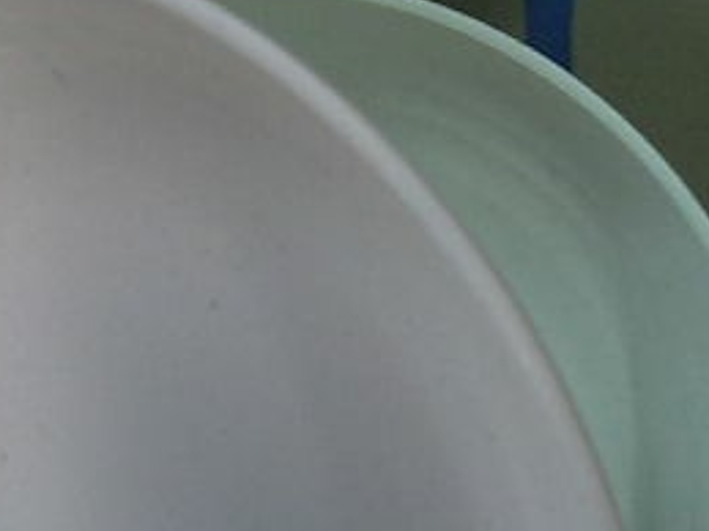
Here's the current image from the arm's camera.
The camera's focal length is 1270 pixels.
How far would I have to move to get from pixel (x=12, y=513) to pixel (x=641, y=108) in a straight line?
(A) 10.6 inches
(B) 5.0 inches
B
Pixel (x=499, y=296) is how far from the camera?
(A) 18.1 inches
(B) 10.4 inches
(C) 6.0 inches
C
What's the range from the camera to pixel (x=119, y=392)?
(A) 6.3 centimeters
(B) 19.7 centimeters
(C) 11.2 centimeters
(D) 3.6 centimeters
B
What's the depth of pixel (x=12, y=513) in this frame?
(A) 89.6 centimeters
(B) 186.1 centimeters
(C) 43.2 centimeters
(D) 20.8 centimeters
D
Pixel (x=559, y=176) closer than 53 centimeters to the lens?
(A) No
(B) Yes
B
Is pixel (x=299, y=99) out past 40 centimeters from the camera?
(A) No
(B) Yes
A
